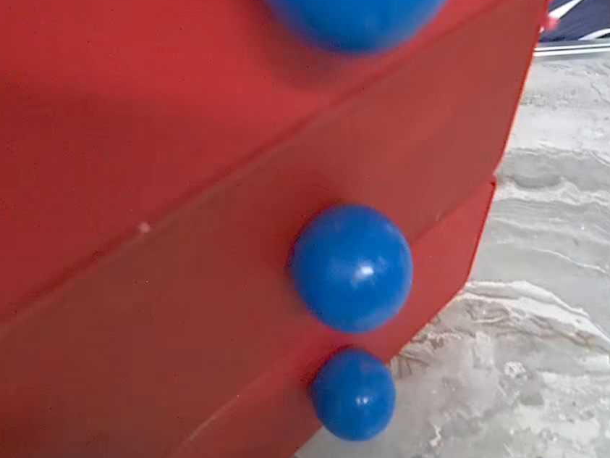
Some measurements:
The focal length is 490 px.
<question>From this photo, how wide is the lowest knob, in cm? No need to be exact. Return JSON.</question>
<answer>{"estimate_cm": 3}</answer>
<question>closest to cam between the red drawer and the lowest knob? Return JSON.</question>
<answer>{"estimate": "red drawer"}</answer>
